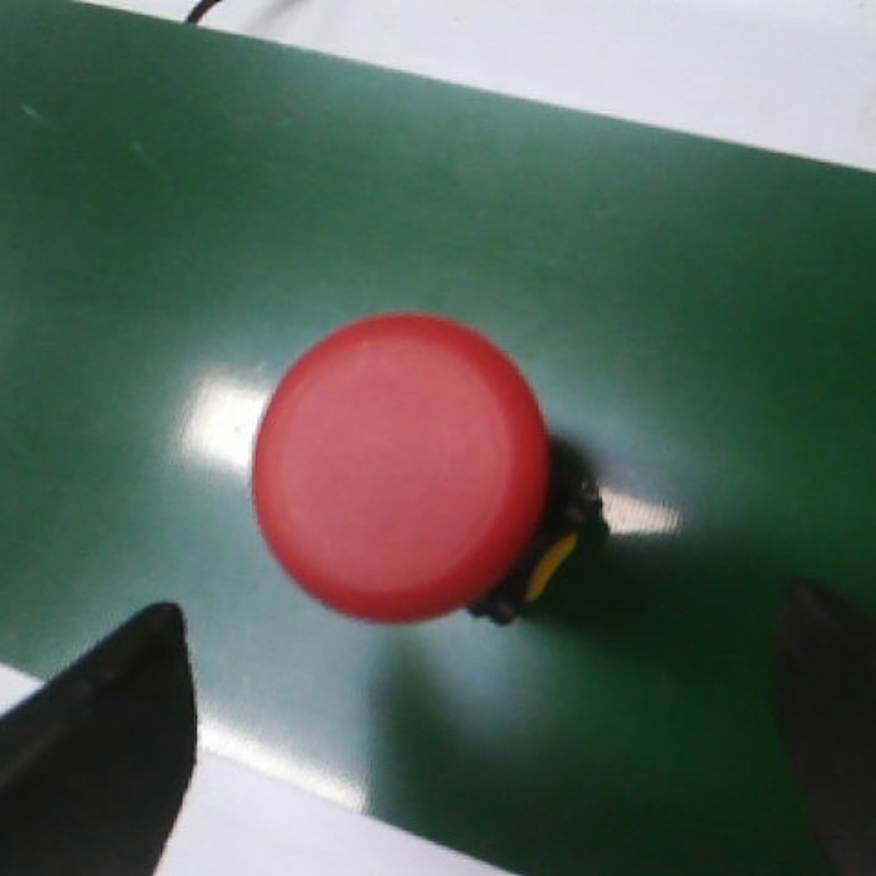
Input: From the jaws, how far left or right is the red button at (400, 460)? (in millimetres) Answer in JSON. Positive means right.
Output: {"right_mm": -11}
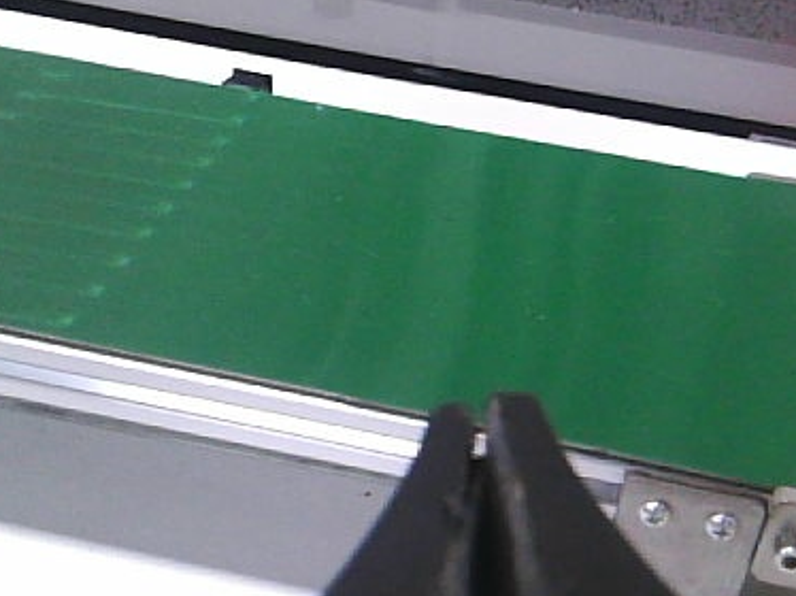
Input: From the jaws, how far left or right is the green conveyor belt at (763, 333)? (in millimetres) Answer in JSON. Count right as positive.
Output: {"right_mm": 77}
